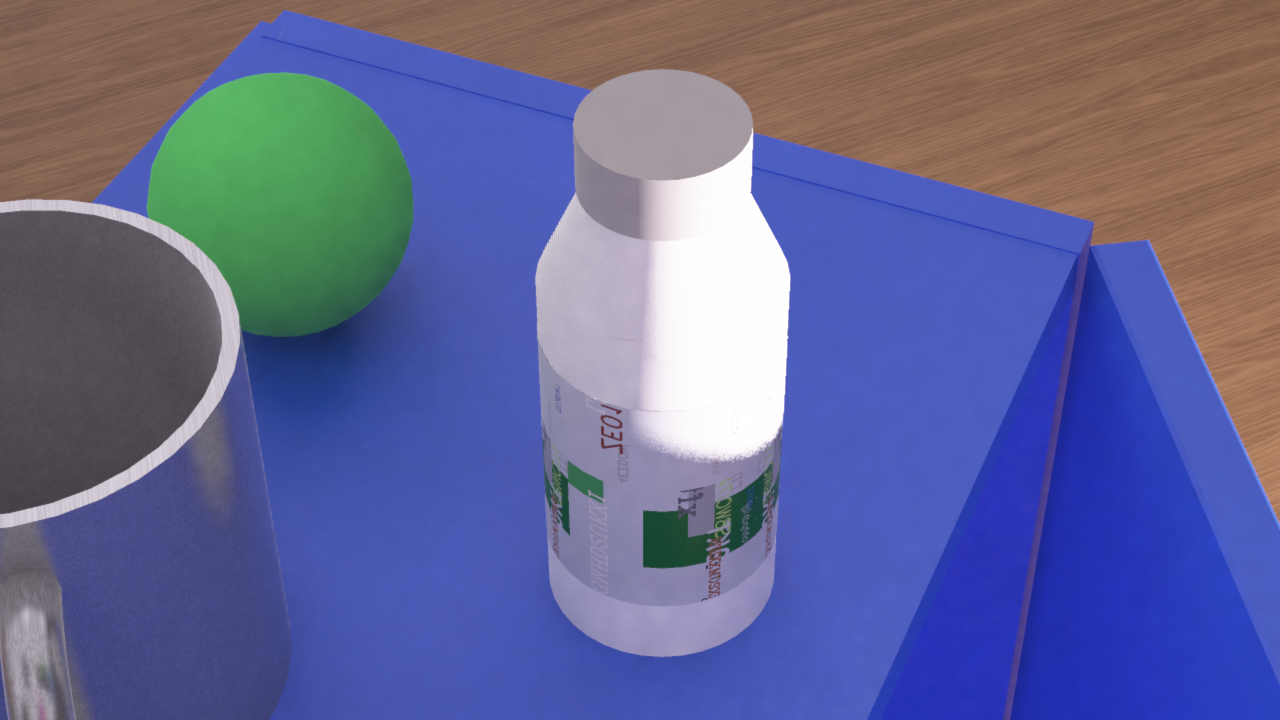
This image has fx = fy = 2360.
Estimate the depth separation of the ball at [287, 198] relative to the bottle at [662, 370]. 8 centimeters
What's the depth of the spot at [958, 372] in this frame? 51 centimeters
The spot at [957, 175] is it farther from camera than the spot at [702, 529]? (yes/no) Yes
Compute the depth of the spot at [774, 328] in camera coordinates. 41 centimeters
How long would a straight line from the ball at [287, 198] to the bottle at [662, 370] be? 11 centimeters
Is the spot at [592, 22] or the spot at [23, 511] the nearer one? The spot at [23, 511]
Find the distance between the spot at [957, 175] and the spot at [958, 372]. 98 centimeters
